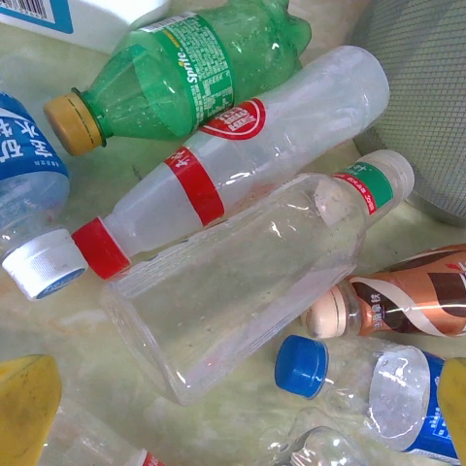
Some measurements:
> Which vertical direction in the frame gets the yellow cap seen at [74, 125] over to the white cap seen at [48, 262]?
down
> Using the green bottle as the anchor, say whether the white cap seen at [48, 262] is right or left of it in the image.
left
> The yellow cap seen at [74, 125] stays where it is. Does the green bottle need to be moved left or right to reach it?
left
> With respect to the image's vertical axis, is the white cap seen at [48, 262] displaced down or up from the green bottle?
down
